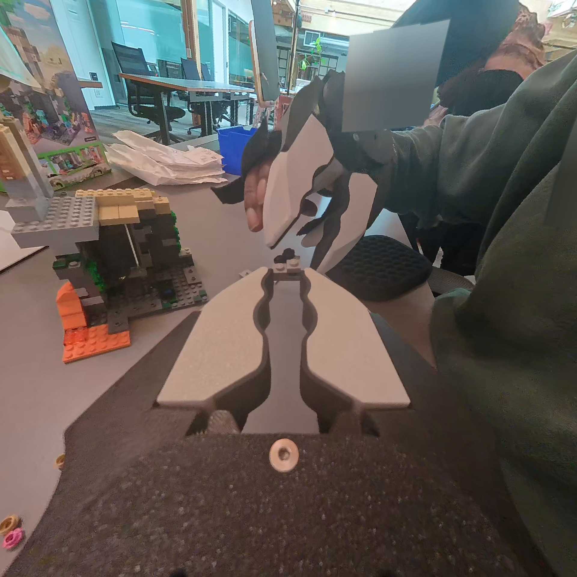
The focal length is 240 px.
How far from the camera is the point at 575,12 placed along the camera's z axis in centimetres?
387.1

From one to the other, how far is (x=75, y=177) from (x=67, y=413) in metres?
0.490

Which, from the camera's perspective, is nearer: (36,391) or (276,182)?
(276,182)

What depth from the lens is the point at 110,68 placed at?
4.349 meters

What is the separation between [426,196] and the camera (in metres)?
0.357

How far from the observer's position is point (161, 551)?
38 millimetres

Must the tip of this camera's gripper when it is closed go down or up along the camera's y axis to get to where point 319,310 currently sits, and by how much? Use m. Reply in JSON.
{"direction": "down", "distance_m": 0.018}

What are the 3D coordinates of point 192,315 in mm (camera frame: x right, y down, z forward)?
(-36, 10, 91)

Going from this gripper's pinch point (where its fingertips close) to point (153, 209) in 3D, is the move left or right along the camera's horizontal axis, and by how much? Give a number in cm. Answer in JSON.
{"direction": "left", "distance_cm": 13.9}

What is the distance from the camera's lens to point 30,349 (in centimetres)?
20.9

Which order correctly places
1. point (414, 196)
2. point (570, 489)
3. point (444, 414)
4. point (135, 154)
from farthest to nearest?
point (135, 154) > point (414, 196) > point (570, 489) > point (444, 414)

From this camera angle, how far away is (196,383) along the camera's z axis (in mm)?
67

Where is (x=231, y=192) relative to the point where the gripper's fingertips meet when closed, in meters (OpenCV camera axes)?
(-0.057, -0.089, 0.103)

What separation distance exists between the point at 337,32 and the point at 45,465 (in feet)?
23.187

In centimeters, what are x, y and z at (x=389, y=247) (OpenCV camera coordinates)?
(17.2, -7.0, 41.1)

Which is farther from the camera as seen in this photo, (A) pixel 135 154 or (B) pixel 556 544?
(A) pixel 135 154

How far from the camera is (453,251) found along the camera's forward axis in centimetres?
95.8

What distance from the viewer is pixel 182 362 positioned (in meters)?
0.073

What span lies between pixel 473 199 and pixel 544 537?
32.8 centimetres

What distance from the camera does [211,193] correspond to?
53.5 cm

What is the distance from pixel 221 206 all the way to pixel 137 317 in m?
0.310

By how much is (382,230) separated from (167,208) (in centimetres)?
40.6

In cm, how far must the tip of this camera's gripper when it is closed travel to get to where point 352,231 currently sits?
5.7

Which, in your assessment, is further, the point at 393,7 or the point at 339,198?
the point at 393,7

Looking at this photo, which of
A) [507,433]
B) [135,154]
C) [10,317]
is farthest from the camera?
[135,154]

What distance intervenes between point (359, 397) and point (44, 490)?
205mm

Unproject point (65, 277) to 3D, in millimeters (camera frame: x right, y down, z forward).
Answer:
(-179, -9, 195)
